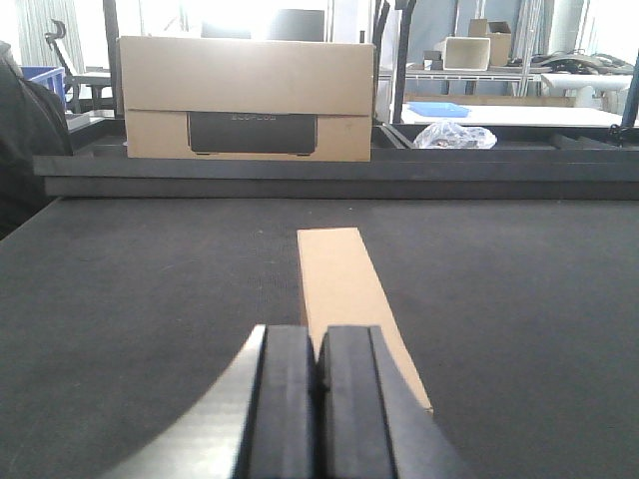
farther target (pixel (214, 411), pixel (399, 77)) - pixel (399, 77)
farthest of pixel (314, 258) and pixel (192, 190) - pixel (192, 190)
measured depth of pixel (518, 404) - 449 millimeters
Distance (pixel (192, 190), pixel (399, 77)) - 1188 millimeters
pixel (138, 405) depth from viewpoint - 434 millimeters
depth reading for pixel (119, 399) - 441 millimeters
